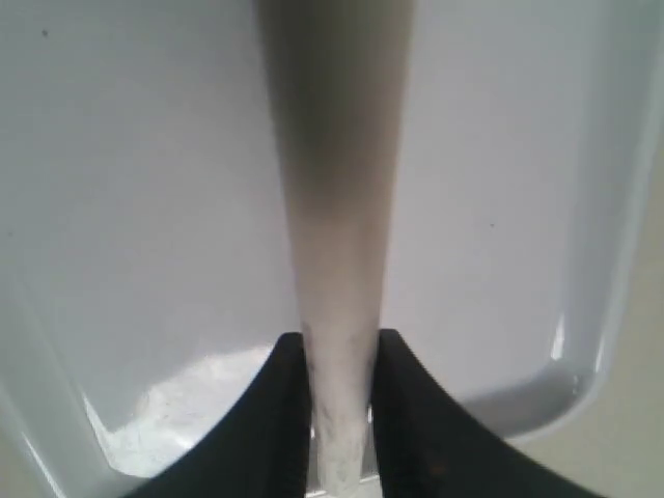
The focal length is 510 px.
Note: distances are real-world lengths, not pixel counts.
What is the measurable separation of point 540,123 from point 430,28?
0.043 metres

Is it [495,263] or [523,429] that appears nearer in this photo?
[495,263]

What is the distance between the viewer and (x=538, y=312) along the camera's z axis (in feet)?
0.580

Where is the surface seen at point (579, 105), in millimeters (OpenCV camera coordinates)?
(68, -34, 142)

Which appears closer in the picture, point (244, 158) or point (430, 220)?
point (244, 158)

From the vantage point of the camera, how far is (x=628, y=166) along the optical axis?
0.150m

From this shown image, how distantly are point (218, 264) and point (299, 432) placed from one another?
0.063 metres

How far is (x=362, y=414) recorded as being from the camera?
0.376 feet

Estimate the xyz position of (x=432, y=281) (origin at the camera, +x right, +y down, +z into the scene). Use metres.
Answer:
(0.032, 0.016, 0.160)

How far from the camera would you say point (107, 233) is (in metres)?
0.132

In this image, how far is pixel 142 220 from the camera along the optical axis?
13.2 cm

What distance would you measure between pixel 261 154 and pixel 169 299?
0.050 metres

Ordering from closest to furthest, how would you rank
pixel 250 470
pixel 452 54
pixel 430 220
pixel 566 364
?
pixel 250 470
pixel 452 54
pixel 430 220
pixel 566 364

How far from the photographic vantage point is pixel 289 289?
0.495ft

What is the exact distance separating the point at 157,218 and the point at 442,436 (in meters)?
0.090

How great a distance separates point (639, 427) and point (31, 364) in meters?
0.239

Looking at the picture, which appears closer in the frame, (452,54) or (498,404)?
(452,54)

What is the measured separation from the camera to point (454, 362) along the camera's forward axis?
0.179 meters

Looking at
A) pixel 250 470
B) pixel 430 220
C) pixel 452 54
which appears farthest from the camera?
pixel 430 220

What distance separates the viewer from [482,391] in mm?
190

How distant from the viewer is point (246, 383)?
165mm

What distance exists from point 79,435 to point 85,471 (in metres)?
0.017

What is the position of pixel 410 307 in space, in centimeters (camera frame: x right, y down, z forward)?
(2.6, 2.5, 16.3)
